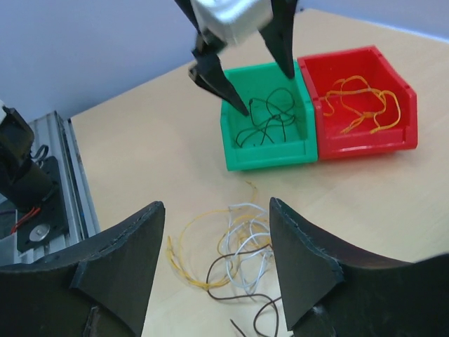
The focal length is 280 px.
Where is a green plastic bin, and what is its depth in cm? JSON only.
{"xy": [278, 137], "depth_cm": 43.7}
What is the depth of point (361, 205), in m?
0.332
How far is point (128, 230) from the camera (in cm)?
9.9
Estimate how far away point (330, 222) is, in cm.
32.6
